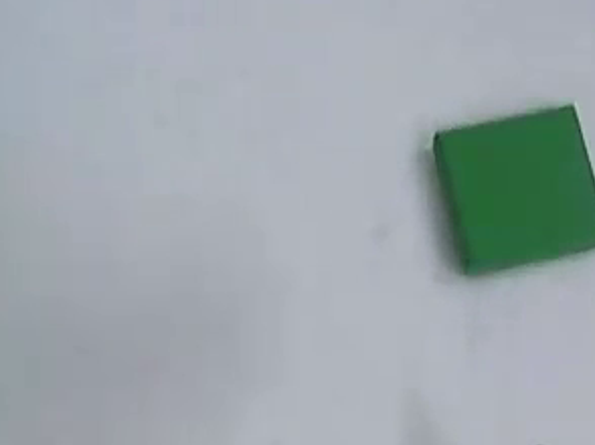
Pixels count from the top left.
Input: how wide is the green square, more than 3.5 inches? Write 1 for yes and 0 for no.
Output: 0
